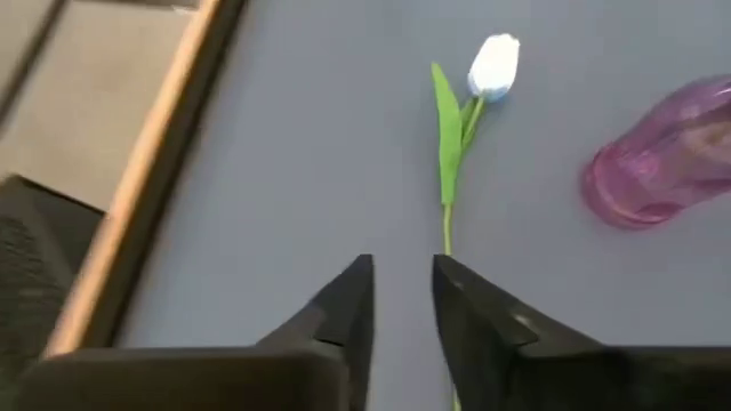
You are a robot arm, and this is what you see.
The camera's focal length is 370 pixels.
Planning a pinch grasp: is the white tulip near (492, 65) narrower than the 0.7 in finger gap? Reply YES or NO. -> NO.
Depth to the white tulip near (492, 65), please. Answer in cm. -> 30.4 cm.
